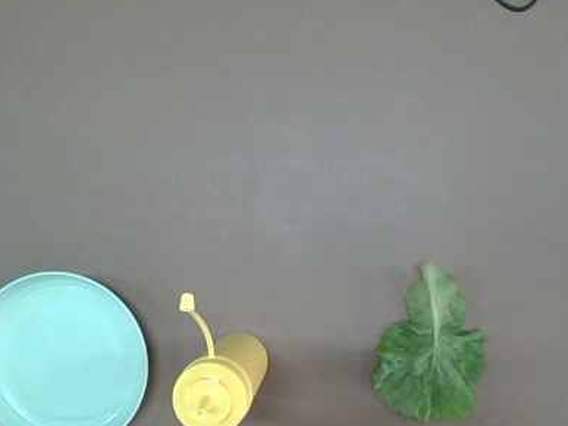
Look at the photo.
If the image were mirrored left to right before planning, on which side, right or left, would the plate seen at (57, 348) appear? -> right
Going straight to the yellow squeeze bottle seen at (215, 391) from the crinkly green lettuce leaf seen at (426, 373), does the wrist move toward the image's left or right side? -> left
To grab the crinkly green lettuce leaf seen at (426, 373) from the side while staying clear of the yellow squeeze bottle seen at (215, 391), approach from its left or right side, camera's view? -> right
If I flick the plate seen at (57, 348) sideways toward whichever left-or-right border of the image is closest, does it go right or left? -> left
